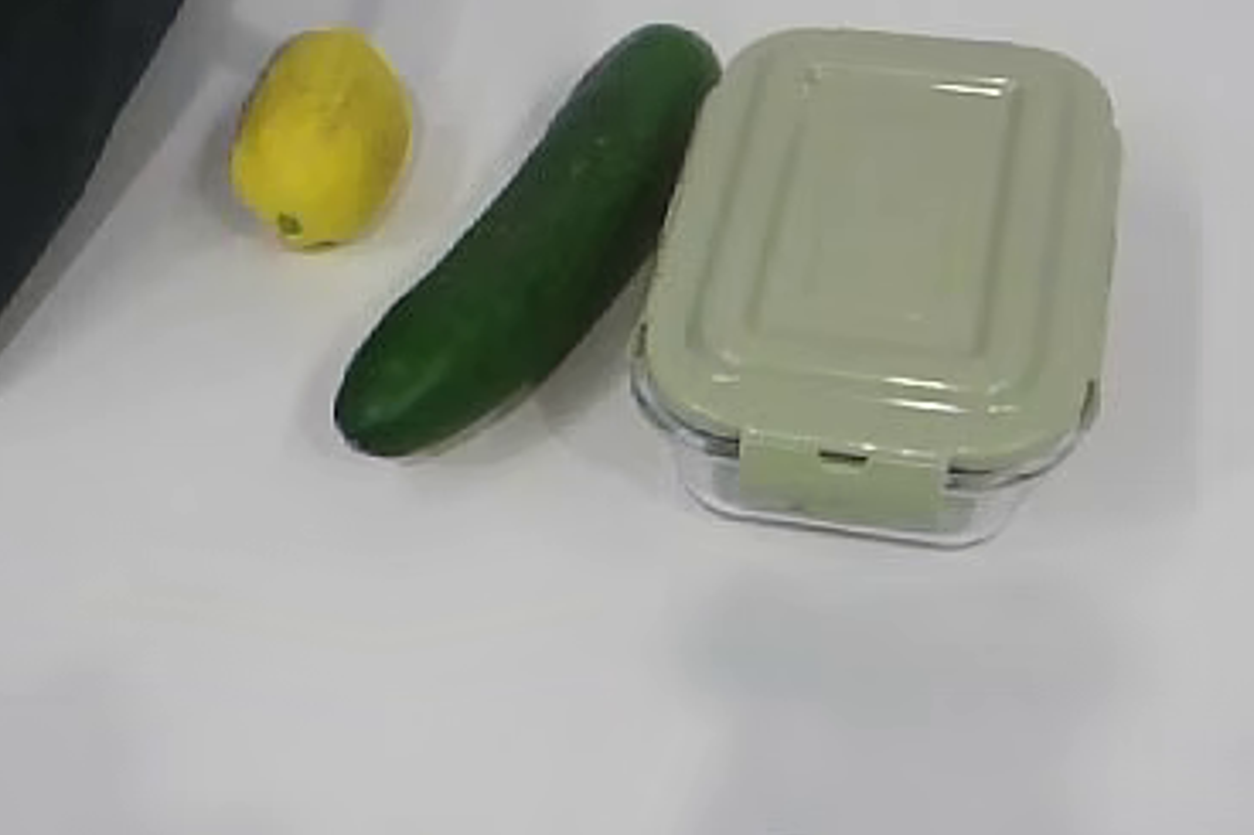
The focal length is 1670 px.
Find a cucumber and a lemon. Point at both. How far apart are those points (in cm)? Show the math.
Cucumber: at (540, 267), depth ≈ 42.6 cm
Lemon: at (325, 120), depth ≈ 45.9 cm
Offset in the image plane ≈ 7.6 cm
Depth offset = 45.9 - 42.6 = 3.3 cm
Total distance = √(offset in the image plane² + depth offset²) = √(7.6² + 3.3²) = 8.3 cm
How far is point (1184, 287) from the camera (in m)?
0.45
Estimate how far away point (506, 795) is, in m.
0.38
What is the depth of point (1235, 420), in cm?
42.7
